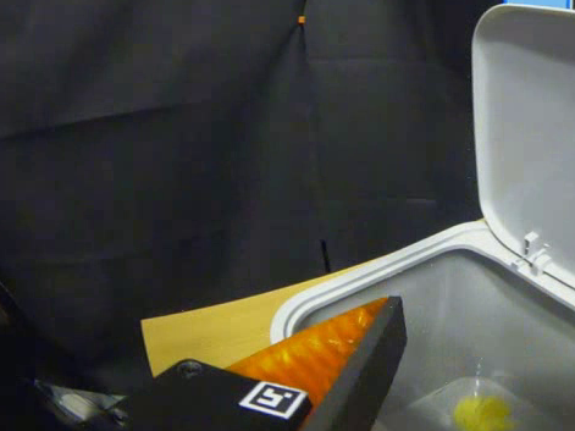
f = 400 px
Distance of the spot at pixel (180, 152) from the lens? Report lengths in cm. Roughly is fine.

90

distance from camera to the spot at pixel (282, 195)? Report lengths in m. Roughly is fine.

0.92

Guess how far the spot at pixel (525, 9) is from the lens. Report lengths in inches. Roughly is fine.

5

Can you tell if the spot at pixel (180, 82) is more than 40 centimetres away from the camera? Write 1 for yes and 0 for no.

1

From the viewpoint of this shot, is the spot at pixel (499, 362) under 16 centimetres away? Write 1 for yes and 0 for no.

0

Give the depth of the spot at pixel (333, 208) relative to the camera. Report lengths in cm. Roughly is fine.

90

